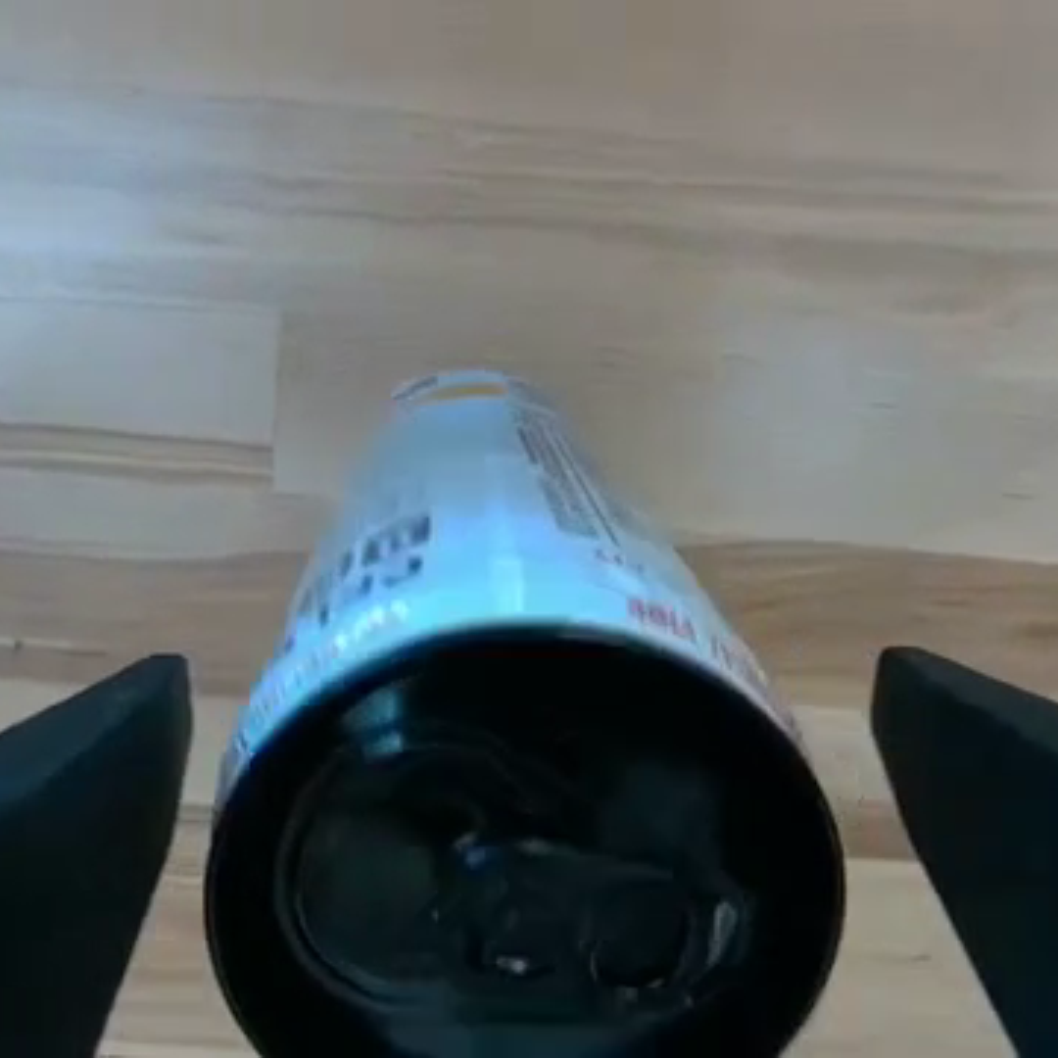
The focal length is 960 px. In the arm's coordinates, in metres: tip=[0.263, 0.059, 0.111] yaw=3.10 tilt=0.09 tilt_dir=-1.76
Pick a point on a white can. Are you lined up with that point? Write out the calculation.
White can: at (509, 794)
Where the gripper would land: (532, 703)
Offset right in the image ≈ -0.005 m
Offset up in the image ≈ 0.007 m, ignoring height (the point only appears below the landing spot because of the viewpoint)
Image right, in the arm's axes = (cos(yaw), sin(yaw)) = (cos(3.10), sin(3.10)) = (-0.999, 0.042)
Image up, in the arm's axes = (-sin(yaw), cos(yaw)) = (-0.042, -0.999)
Move = offset right × image right + offset up × image up = -0.005 × (-0.999, 0.042) + 0.007 × (-0.042, -0.999) = (0.005, -0.007) m
New position = tip + move = (0.263, 0.059) + (0.005, -0.007) = (0.268, 0.052) m
Distance to move = √(0.005² + (-0.007)²) = 0.009 m
Lined up (within 0.02 m)? 0.009 < 0.02, so yes
